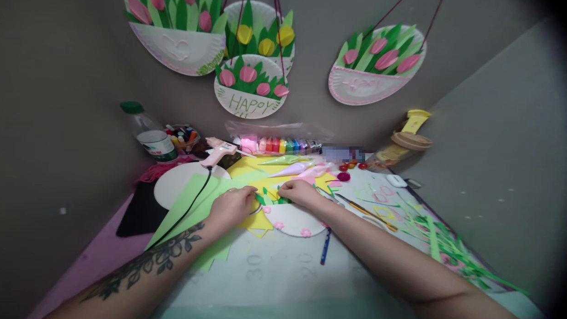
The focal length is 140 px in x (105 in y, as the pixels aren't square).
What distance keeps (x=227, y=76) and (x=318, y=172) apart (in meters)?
0.40

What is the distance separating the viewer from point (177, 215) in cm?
27.6

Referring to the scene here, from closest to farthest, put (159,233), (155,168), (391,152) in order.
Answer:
(159,233) < (155,168) < (391,152)

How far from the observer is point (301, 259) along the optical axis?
282 millimetres

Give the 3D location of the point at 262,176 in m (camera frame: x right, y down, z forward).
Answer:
(-0.063, 0.066, 0.417)

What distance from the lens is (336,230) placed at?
0.28 meters

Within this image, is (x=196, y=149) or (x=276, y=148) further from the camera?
(x=276, y=148)

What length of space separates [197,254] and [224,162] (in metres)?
0.26

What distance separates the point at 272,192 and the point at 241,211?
0.384 ft

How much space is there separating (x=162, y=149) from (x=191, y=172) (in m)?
0.10

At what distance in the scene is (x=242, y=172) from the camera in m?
0.41

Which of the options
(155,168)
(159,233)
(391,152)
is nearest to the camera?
(159,233)

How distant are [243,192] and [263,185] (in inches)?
4.05

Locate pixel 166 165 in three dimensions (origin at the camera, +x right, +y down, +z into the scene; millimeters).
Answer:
(-326, 23, 365)

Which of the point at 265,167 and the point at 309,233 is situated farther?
the point at 265,167

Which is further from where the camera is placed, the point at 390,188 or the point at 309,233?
the point at 390,188

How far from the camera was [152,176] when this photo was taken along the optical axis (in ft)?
1.03

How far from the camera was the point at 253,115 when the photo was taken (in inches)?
15.49

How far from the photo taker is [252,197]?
0.34 m

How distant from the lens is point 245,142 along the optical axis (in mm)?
461

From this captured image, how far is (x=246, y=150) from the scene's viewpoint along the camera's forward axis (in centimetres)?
45.3

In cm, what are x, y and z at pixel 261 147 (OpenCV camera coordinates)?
(-7.7, -5.3, 48.3)

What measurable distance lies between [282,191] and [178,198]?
24.4cm
